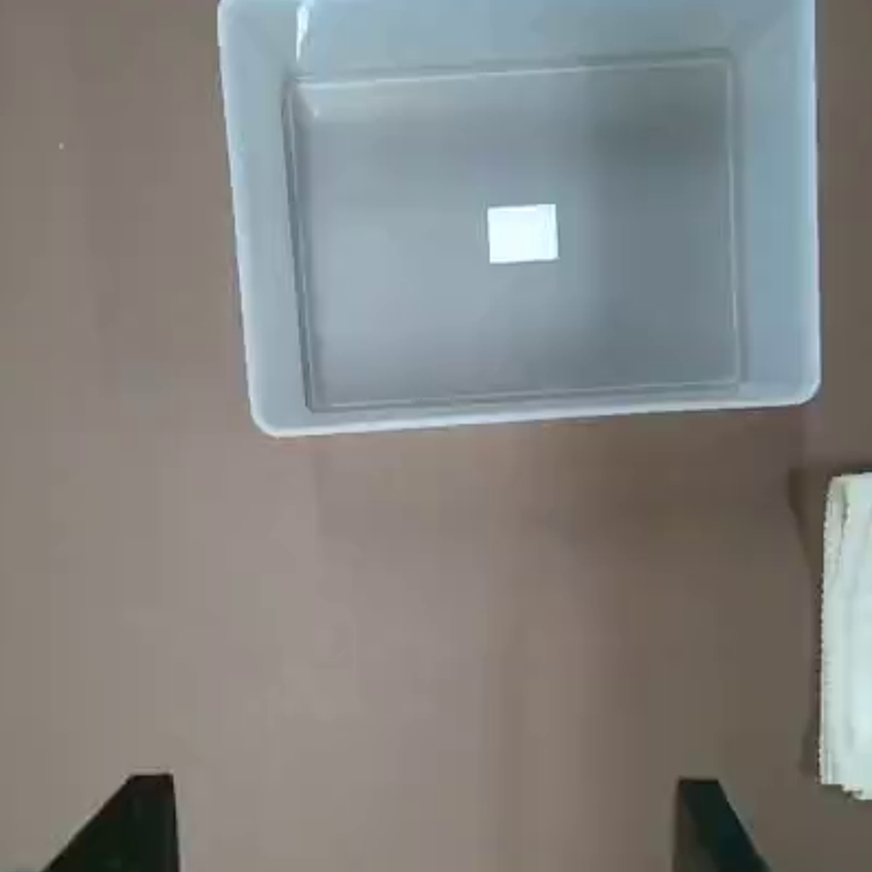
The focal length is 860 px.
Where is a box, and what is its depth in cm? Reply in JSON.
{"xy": [517, 207], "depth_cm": 56.3}
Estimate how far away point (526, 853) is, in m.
0.618
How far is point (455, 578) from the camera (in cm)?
59.3
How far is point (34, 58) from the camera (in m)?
0.549
